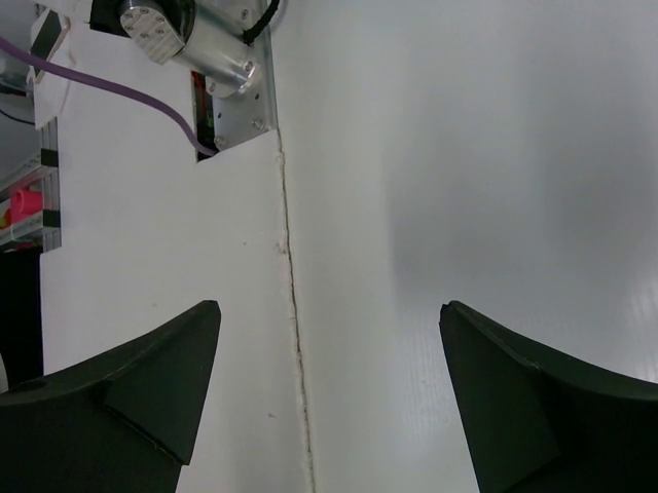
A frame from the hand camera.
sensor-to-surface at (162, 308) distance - 20.4 inches
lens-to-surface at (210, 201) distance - 18.4 inches
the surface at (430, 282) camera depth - 12.5 inches
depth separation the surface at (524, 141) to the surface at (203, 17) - 3.7 inches
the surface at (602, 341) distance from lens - 9.9 inches
